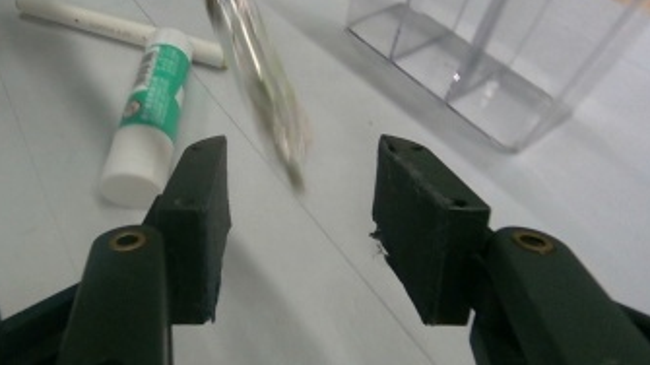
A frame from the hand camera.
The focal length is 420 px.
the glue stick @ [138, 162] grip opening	2.3 centimetres
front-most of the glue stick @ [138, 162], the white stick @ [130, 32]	The glue stick
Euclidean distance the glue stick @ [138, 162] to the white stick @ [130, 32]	11.5 centimetres
